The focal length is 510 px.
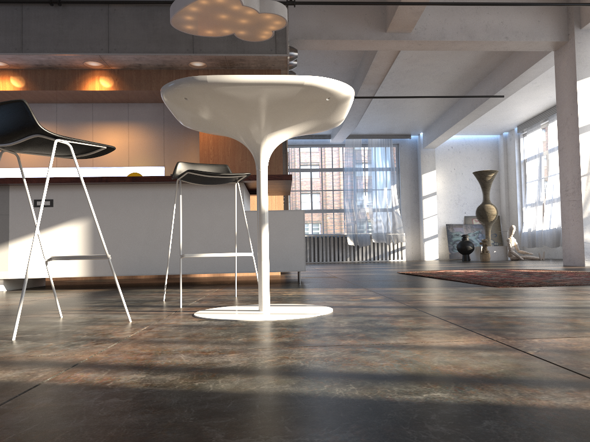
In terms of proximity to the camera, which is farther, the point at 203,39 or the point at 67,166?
the point at 67,166

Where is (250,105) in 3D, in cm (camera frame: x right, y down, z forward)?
(-27, -51, 207)

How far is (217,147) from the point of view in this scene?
6.64 m

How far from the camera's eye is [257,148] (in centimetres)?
229

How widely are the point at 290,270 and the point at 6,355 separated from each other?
3.21 m

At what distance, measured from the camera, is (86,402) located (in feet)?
2.98

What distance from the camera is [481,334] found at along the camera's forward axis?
1561mm

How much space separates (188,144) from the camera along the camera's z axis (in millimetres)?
7169

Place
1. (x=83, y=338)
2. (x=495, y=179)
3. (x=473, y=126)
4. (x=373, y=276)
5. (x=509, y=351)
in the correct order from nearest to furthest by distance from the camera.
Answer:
(x=509, y=351) < (x=83, y=338) < (x=373, y=276) < (x=473, y=126) < (x=495, y=179)

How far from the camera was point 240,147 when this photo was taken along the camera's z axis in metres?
6.66

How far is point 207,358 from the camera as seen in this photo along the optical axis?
1.28 meters

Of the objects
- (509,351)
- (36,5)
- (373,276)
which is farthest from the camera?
(36,5)

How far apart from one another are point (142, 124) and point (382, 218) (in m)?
9.69

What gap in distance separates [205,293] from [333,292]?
0.90 m

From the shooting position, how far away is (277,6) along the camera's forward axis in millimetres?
5074

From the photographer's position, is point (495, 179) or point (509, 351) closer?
point (509, 351)

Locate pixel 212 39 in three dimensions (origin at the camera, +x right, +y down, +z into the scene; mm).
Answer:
(-1267, -2349, 6213)

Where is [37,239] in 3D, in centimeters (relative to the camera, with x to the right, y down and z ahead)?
(-241, 7, 440)

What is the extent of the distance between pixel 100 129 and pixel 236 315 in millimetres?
5903

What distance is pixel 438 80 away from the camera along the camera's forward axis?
11035 mm

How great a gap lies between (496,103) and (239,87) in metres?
10.4

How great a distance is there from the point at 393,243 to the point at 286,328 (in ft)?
46.9

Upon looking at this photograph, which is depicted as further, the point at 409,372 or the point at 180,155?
the point at 180,155
